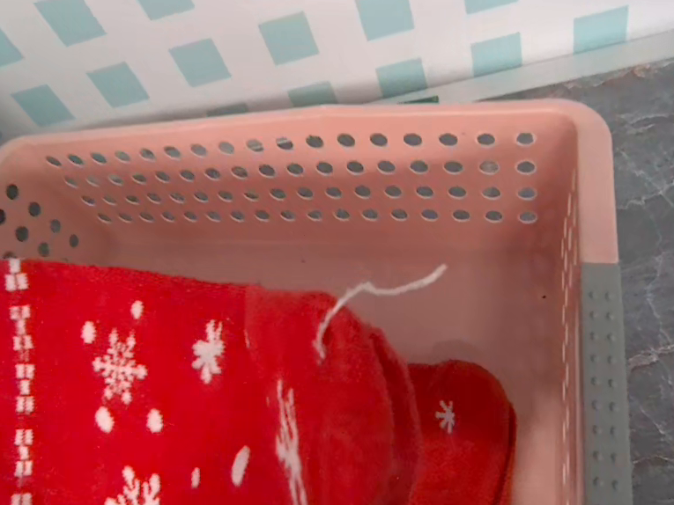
(1) Which has the larger distance to the camera, point column 117, row 152 or point column 226, row 355? Tell me briefly.
Solution: Point column 117, row 152 is more distant.
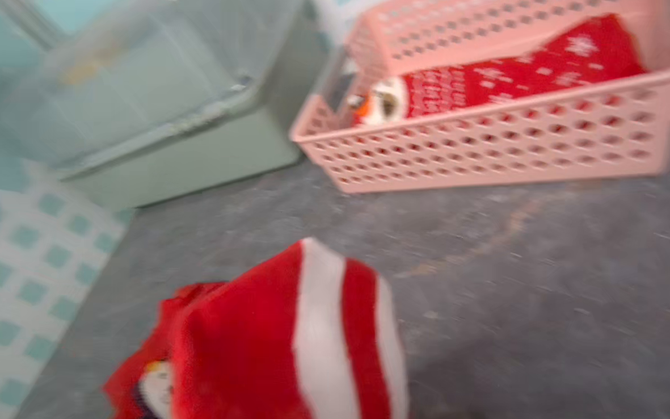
(2) Which has the larger distance to the camera, point column 521, row 71 or point column 624, row 203? Tell me briefly.
Solution: Point column 521, row 71 is more distant.
